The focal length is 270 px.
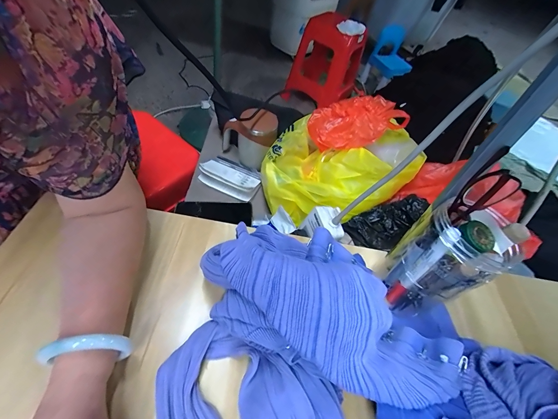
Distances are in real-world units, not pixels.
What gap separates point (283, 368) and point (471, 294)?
0.934 feet

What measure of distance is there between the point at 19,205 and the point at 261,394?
1.271 ft

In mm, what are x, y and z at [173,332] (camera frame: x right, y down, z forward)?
(-118, 138, 304)

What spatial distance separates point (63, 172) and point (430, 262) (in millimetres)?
343

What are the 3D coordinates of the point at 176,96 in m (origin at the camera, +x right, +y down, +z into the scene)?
(-0.670, -0.741, 1.784)

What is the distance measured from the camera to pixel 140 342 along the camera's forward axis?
0.945 ft

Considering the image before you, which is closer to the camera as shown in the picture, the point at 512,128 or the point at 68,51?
the point at 68,51

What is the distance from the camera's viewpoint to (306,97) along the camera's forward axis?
2.128 metres

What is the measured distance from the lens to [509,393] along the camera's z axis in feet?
0.833

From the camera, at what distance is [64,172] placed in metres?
0.210

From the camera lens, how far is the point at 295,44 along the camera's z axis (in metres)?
2.315

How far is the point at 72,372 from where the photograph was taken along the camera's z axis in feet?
0.724

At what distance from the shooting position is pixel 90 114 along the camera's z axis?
19.2cm

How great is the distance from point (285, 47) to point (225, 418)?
8.660 ft

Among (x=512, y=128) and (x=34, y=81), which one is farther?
(x=512, y=128)

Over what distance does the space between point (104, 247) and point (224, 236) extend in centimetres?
14.6

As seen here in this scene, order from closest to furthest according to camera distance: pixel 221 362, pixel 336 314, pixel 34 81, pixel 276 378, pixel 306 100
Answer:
pixel 34 81
pixel 336 314
pixel 276 378
pixel 221 362
pixel 306 100

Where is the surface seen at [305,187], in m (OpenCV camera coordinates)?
(0.056, -0.046, 0.568)

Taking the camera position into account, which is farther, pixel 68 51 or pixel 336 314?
pixel 336 314

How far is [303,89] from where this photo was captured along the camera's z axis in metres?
2.094

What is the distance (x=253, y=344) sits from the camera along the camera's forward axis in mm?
272

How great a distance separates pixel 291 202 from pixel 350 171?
0.137 m

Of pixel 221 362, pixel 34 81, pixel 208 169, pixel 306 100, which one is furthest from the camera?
pixel 306 100
